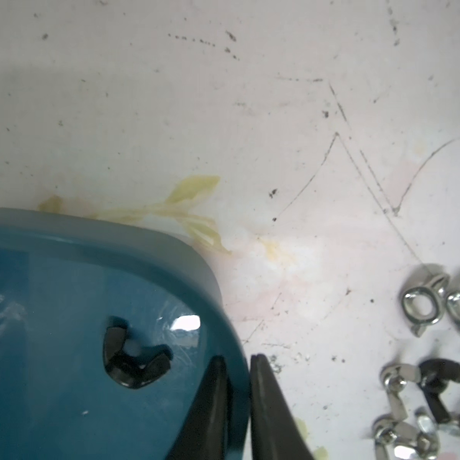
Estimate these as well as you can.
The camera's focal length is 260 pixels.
Input: Is the storage box near (35, 319) left or right of the gripper, and by how much, in millimetres? Count right as positive.
Output: -111
Input: Tell me how much farther the gripper must advance to line up with the storage box near (35, 319). Answer in millimetres.
Output: 41
